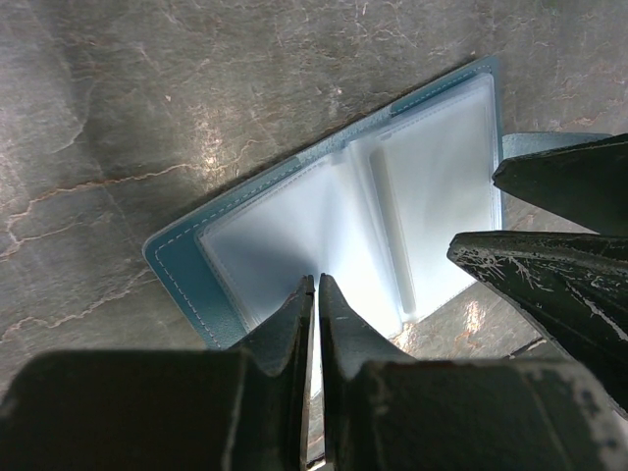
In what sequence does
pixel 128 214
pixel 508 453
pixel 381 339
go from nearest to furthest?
pixel 508 453 < pixel 381 339 < pixel 128 214

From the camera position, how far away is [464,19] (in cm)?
15.4

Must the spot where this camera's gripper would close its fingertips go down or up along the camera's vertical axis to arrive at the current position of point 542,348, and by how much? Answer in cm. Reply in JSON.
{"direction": "down", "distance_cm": 7.1}

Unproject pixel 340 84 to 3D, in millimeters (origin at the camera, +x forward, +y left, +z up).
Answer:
(135, -7, 53)

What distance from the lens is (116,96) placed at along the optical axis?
0.332 ft

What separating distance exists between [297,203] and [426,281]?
0.083 m

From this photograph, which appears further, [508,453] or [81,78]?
[81,78]

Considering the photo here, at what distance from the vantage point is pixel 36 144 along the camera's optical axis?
0.096 meters

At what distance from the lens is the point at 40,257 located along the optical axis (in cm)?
10.4

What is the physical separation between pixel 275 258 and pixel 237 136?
1.76 inches

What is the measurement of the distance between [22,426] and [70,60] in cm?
9.5

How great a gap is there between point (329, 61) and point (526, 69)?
11.3 cm

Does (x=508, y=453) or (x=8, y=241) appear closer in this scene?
(x=508, y=453)

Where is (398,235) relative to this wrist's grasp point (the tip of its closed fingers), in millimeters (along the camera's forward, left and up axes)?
(17, -36, 20)

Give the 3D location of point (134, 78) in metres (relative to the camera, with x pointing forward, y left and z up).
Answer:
(0.102, 0.050, 0.042)

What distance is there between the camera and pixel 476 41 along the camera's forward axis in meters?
0.161

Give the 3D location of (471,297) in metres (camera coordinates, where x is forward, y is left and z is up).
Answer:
(0.228, -0.090, -0.036)

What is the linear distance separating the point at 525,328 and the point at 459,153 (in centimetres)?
18.0

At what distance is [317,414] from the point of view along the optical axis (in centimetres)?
18.9

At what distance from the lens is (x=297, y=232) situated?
0.463ft

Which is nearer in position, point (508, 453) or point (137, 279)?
point (508, 453)

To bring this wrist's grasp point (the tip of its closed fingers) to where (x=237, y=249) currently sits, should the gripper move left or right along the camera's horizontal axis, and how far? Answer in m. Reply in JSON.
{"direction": "left", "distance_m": 0.026}

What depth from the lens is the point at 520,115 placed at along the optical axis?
0.636 ft

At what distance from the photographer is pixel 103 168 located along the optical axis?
0.105m

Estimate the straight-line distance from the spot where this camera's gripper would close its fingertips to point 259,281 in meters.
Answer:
0.022

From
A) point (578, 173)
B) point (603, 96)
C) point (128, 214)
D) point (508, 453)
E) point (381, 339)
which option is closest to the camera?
point (508, 453)

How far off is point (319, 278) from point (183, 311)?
52mm
